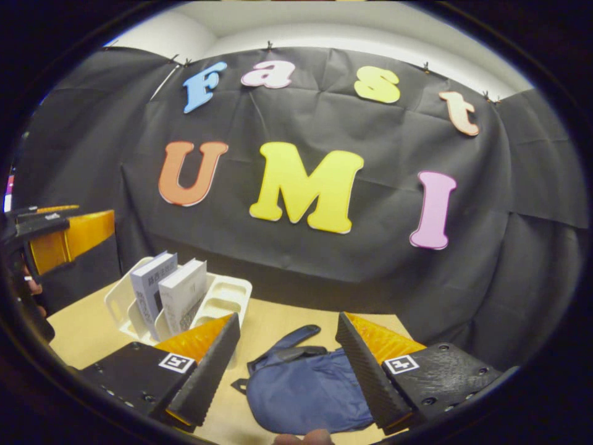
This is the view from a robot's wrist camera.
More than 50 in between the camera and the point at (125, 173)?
No
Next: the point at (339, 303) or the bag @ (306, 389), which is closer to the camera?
The bag @ (306, 389)
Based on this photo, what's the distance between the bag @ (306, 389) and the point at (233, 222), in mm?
Around 651 mm
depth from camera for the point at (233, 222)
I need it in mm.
Around 730 mm
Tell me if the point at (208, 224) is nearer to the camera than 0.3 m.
No
